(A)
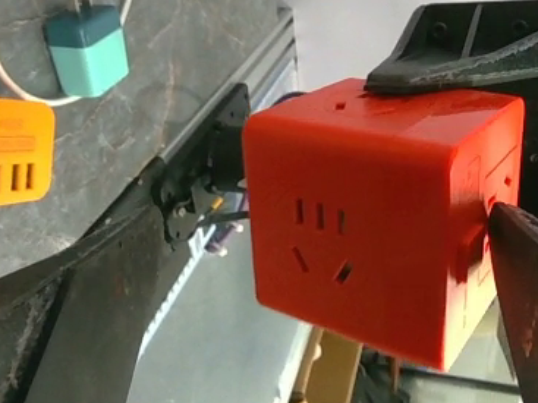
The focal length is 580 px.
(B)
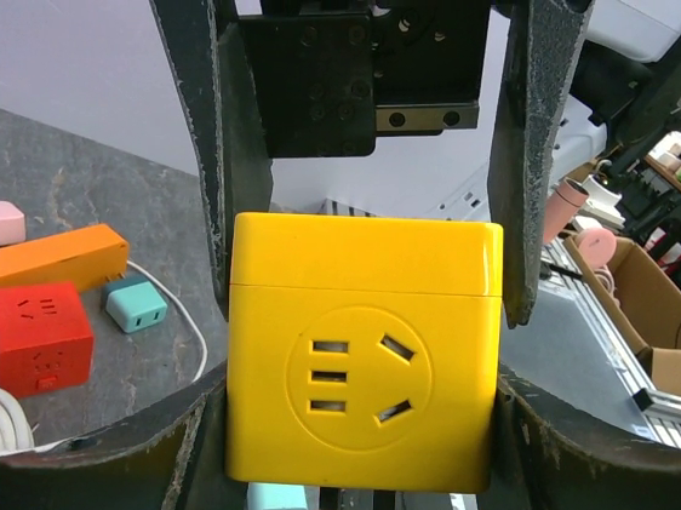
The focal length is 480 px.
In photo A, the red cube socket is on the right.
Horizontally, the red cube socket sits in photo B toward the left.
